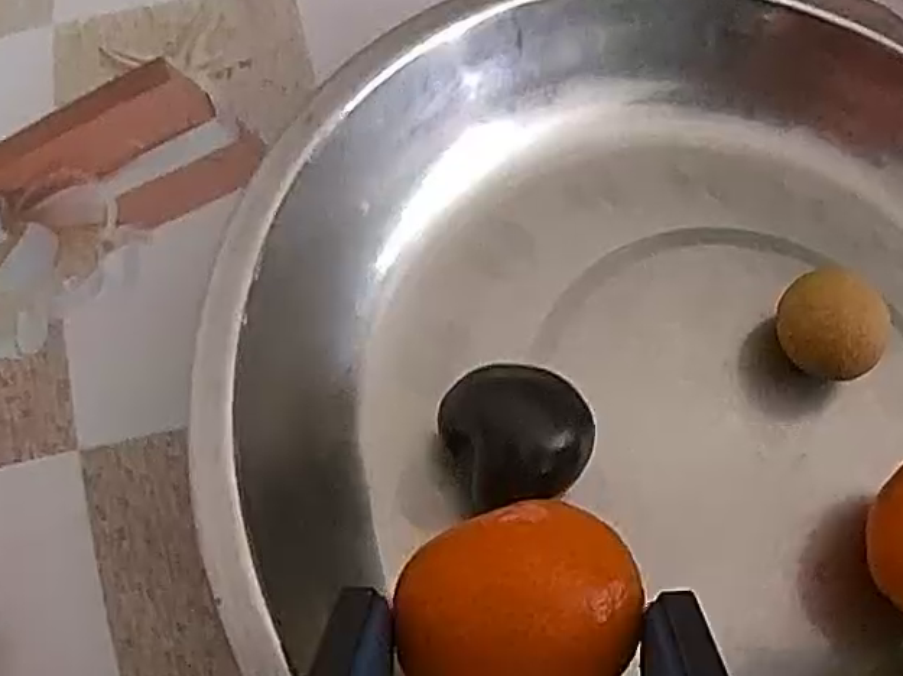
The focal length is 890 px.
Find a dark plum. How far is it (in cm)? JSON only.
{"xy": [515, 435], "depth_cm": 15.7}
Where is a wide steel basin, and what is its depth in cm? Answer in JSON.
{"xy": [348, 172], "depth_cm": 17.1}
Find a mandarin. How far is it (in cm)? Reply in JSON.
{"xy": [517, 616], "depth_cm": 11.3}
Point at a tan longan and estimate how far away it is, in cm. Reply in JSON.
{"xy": [832, 319], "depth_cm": 18.3}
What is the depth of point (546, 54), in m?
0.20
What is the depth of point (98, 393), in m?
0.17
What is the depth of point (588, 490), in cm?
17.7
